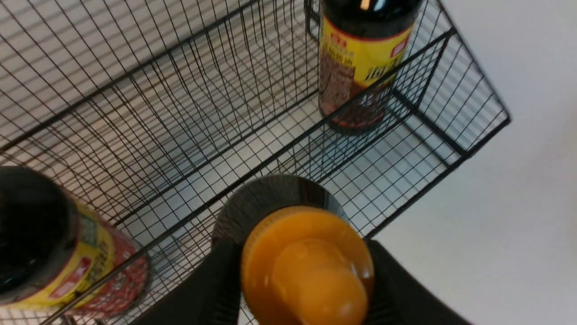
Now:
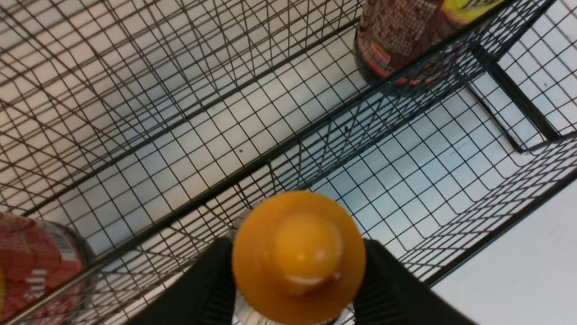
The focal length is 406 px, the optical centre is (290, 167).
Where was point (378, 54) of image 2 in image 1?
[330, 109]
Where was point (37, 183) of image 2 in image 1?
[110, 210]
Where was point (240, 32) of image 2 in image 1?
[242, 102]
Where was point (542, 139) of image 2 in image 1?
[457, 155]
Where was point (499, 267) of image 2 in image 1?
[434, 247]
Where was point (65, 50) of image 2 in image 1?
[125, 123]
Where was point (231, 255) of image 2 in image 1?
on the gripper
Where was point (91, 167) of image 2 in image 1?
[145, 199]
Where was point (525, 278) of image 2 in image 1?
[454, 254]
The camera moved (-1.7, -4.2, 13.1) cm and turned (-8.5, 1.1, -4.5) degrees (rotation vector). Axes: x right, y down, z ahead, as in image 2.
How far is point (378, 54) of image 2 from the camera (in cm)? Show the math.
Same point in image 1: (330, 109)
Lens distortion: small
With the camera's turn undone = (330, 109) rotated by (8.5, -1.1, 4.5) degrees = (330, 49)
Shift in x = 330 - 378 = -48 px
Pixels from centre = 330 - 290 = 40 px
Depth = (focal length * move right - pixels from centre * move ahead) / shift = (406 * (-1.7) - 40 * 13.1) / (-48) = (-690.2 - 524) / (-48) = -1214.2 / (-48) = 25.3 cm
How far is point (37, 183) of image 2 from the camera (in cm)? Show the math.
Same point in image 1: (110, 210)
Lens distortion: small
With the camera's turn undone = (110, 210) rotated by (8.5, -1.1, 4.5) degrees = (101, 135)
Shift in x = 101 - 37 = 64 px
Pixels from centre = 101 - 290 = -189 px
Depth = (focal length * move right - pixels from centre * move ahead) / shift = (406 * (-1.7) - (-189) * 13.1) / 64 = (-690.2 - (-2475.9)) / 64 = 1785.7 / 64 = 27.9 cm
